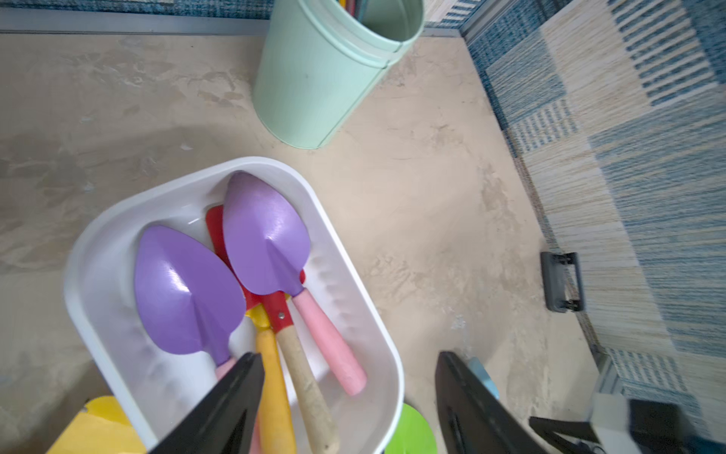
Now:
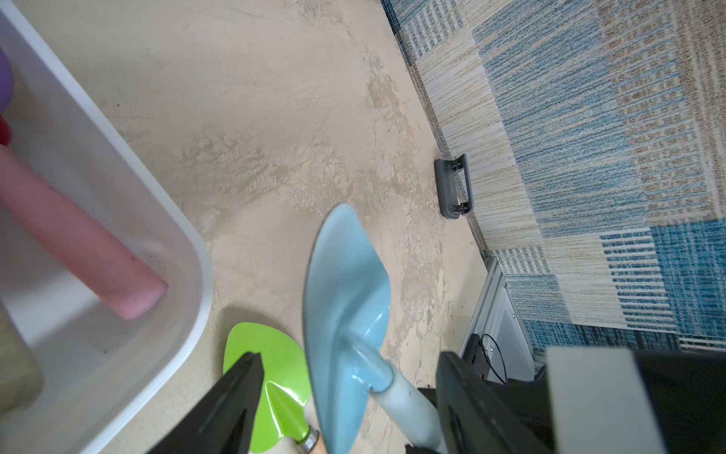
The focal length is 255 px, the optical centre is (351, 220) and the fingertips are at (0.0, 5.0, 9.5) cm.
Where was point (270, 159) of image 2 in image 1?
[411, 268]
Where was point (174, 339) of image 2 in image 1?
[376, 416]
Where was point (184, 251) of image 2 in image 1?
[386, 359]
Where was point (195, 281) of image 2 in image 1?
[390, 381]
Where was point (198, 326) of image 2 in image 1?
[396, 416]
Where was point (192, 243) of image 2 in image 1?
[393, 355]
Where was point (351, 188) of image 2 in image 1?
[466, 287]
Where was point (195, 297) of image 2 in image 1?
[389, 390]
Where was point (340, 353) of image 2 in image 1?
out of view
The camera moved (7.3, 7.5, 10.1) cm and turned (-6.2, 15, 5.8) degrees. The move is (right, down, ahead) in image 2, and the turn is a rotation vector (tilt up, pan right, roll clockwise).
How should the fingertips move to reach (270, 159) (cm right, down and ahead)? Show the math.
Match in image 1: (411, 268)
Lens distortion: small, but non-square pixels can throw off triangulation
Estimated depth ≈ 25.1 cm
Right of the camera ≈ -8.0 cm
Down from the camera ≈ -5.6 cm
Offset = (right, down, depth) - fingertips = (-8.0, -5.6, 25.1) - (0.0, 5.0, 9.5) = (-8.0, -10.6, 15.6) cm
If I closed now, would that point be between the fingertips? no
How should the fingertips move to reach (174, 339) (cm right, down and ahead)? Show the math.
Match in image 1: (376, 416)
Lens distortion: small
Corrected for the turn = (376, 416) rotated by (6.2, -15, -5.8) degrees = (327, 375)
Parallax in x = 327 - 174 = 153 px
Pixels from centre = 327 - 351 = -24 px
Depth = (focal length · move right - pixels from centre · move ahead) / parallax = (255 · 7.3 - (-24) · 10.1) / 153 = (1861.5 - (-242.4)) / 153 = 2103.9 / 153 = 13.8 cm
Right of the camera ≈ -9.6 cm
Down from the camera ≈ 6.0 cm
Offset = (right, down, depth) - fingertips = (-9.6, 6.0, 13.8) - (0.0, 5.0, 9.5) = (-9.6, 1.0, 4.3) cm
If I closed now, would that point be between the fingertips? no
